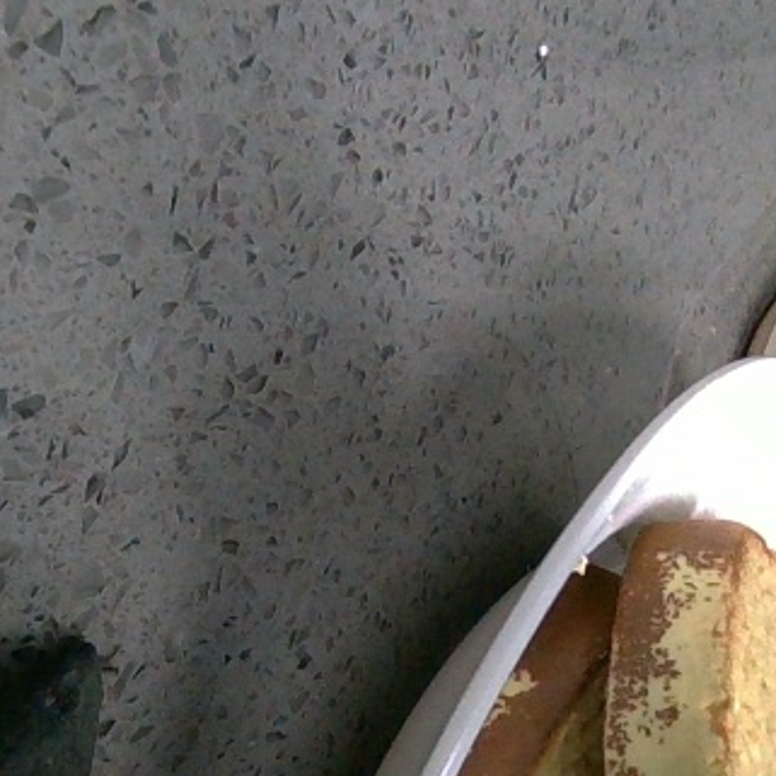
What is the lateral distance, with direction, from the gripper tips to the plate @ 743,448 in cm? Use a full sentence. Seen from the wrist camera, the plate @ 743,448 is offset from the fingertips by 5.3 cm to the right.
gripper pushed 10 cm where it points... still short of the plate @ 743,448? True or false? False
